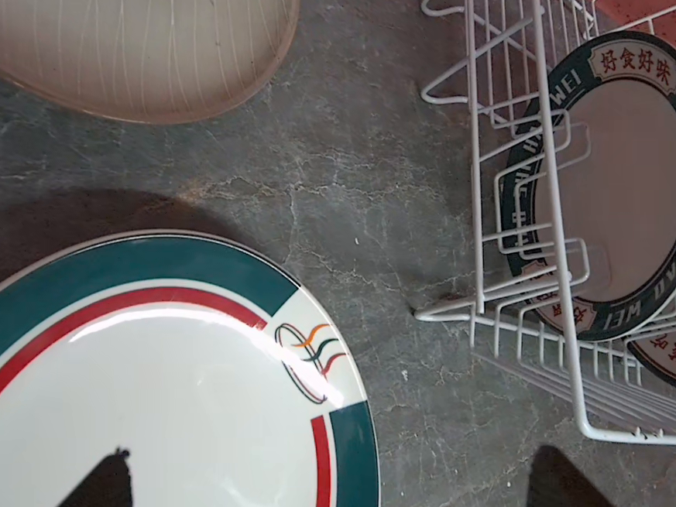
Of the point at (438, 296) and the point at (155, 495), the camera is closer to the point at (155, 495).
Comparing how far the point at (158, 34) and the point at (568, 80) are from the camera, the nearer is the point at (158, 34).
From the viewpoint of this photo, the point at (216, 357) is 242 millimeters away.
